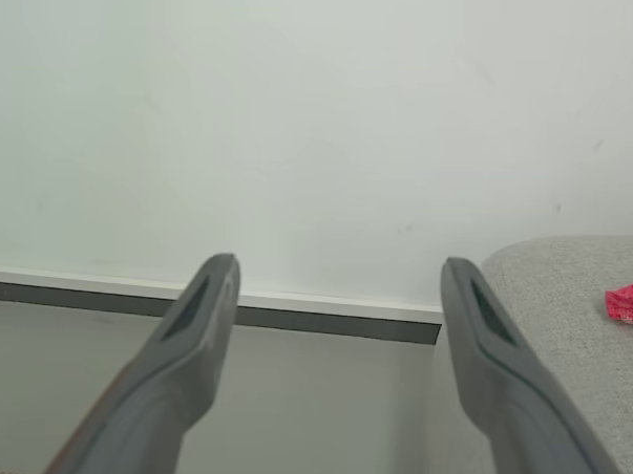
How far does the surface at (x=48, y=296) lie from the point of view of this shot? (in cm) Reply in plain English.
The surface at (x=48, y=296) has a depth from the camera of 89.3 cm.
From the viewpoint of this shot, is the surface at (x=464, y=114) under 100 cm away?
yes
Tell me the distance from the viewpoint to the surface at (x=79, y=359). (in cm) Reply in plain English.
Relative to the camera, the surface at (x=79, y=359) sits at a depth of 79.9 cm.
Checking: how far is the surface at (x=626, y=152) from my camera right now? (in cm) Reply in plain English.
The surface at (x=626, y=152) is at a depth of 62.1 cm.
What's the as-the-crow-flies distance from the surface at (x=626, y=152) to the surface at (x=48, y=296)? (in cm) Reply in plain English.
The surface at (x=626, y=152) and the surface at (x=48, y=296) are 91.7 cm apart.
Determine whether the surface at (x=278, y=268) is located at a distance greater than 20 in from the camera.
yes
